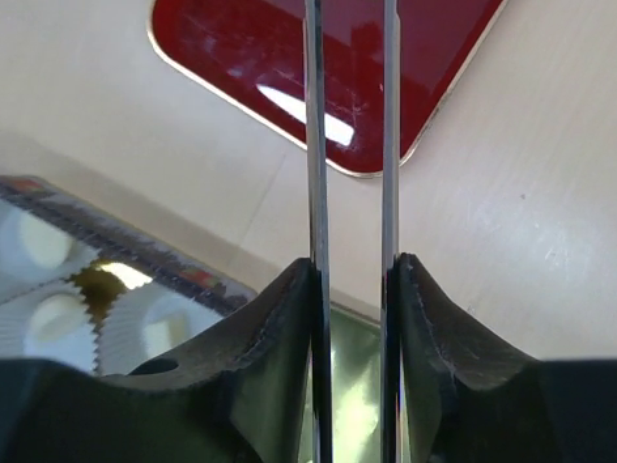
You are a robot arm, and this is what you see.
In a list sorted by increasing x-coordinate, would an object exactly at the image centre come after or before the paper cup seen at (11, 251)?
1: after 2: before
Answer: 1
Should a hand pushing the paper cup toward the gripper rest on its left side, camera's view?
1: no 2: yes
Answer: 2
